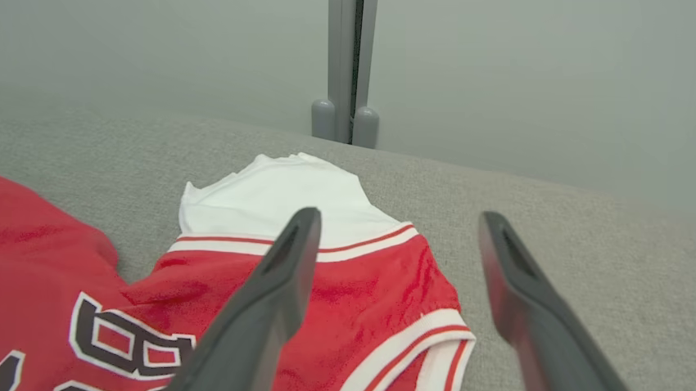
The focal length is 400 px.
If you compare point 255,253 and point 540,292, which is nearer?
point 540,292

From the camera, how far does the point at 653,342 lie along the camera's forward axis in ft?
0.73

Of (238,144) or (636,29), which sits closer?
(238,144)

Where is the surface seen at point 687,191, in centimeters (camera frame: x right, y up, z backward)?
(54.0, 0.7, -56.2)

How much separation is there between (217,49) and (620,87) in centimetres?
58.2

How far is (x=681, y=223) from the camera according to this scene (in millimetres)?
315

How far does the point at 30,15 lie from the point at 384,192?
0.70m

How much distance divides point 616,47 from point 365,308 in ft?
1.59

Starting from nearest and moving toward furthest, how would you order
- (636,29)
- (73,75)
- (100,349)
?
(100,349) < (636,29) < (73,75)

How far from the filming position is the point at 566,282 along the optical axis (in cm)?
25.2

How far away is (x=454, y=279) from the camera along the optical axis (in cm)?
25.1

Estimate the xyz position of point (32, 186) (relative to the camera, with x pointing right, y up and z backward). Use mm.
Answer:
(-215, 6, -297)

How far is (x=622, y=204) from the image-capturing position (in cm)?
33.1

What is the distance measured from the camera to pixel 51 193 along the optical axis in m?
0.29

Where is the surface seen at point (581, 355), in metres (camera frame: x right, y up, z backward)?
(0.040, -0.027, -0.063)

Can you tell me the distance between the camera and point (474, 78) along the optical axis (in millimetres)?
549

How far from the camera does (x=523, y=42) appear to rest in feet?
1.63

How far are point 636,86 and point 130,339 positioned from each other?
609 millimetres

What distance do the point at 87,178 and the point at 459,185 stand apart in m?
0.28

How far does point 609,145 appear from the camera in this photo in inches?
21.78

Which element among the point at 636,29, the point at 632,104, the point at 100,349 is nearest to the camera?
the point at 100,349

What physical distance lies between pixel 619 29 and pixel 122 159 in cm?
55.3

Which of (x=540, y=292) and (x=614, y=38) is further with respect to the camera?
(x=614, y=38)
